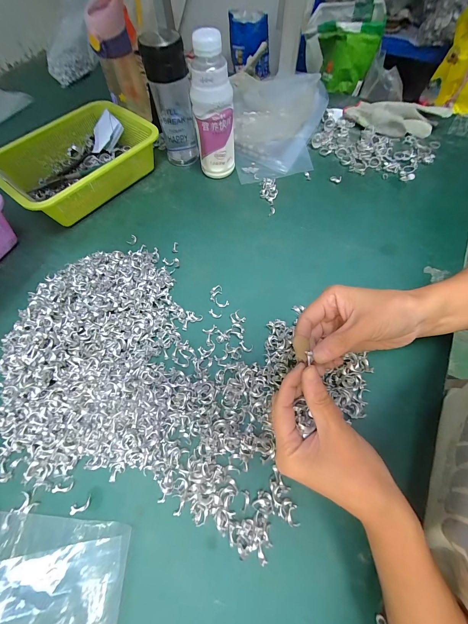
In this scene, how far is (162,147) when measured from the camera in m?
0.546

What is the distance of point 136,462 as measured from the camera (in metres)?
0.282

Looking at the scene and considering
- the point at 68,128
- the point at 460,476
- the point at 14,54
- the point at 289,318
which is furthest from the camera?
the point at 14,54

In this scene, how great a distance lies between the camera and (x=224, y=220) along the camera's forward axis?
0.467 m

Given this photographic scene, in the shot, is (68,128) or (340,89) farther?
(340,89)

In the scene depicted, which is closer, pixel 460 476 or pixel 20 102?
pixel 460 476

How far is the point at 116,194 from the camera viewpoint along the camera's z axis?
1.608ft

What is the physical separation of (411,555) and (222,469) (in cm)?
17.2

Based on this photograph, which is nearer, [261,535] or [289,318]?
[261,535]

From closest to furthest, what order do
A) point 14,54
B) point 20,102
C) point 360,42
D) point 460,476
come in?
point 460,476 < point 20,102 < point 360,42 < point 14,54

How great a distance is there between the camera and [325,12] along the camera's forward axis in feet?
3.848

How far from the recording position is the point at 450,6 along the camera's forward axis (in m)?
1.022

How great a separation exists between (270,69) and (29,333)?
225.1cm

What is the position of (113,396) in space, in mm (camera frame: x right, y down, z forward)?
(-144, 101, 299)

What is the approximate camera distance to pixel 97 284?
35.1 centimetres

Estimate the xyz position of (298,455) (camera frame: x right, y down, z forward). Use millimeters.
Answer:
(48, 105, 185)

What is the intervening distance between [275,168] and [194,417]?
48.7 centimetres

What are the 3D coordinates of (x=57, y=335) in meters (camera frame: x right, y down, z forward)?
(-0.219, 0.029, 0.312)

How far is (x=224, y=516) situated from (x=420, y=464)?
21.6 cm

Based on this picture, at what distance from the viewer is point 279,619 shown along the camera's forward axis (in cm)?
23.0

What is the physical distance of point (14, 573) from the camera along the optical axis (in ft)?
0.679

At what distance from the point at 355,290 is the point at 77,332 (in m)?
0.324

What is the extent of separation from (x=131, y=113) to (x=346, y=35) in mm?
1196
